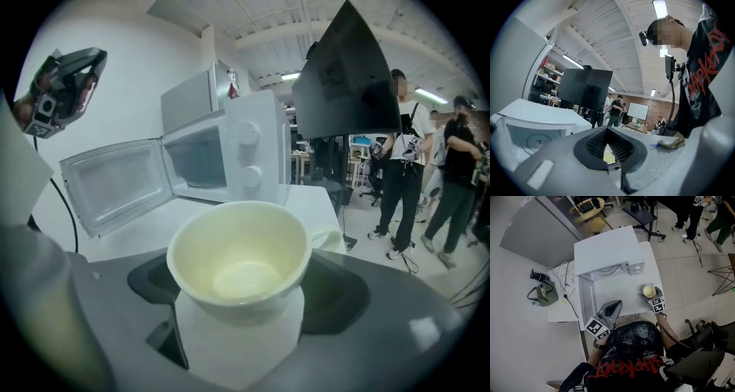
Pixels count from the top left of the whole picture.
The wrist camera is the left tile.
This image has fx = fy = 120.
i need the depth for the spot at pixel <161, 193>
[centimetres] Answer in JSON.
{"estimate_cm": 39.9}
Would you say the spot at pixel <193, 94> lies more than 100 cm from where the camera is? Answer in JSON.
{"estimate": false}
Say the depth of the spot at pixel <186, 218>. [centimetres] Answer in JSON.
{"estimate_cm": 28.7}
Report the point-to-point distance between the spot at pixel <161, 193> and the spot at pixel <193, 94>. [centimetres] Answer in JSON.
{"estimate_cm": 69.5}
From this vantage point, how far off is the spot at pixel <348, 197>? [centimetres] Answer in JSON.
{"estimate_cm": 149.0}
